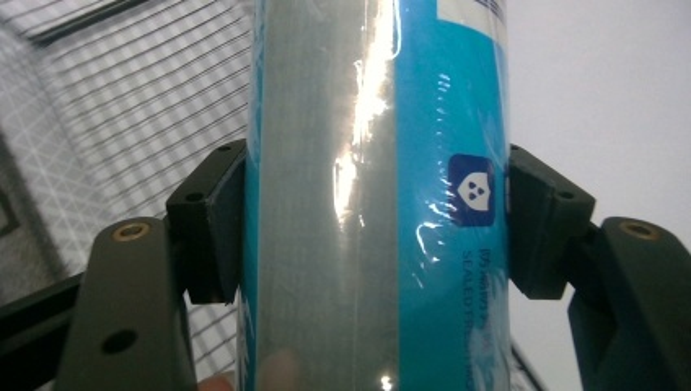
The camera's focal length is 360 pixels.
Q1. Is pixel (548, 35) nearer the camera than pixel (437, 357), or is it the reverse?
A1. pixel (437, 357)

Q2. What's the range from the camera to pixel (307, 235), in centimeters?
A2. 7.1 centimetres

Q3. Quick one: depth of pixel (422, 88), in centimeters?
A3. 7.4 centimetres

Q4. Say the depth of pixel (253, 290). Report lengths in centimeters.
A4. 7.6 centimetres

Q5. At what distance from the camera does pixel (276, 181) appear, in centimeters?
A5. 7.5 centimetres

Q6. How much distance lies between pixel (437, 357) and pixel (294, 342), point to point, in centimeters?
A6. 2.8 centimetres

Q7. distance from camera to pixel (294, 342), in centimeters?
A7. 6.9 centimetres

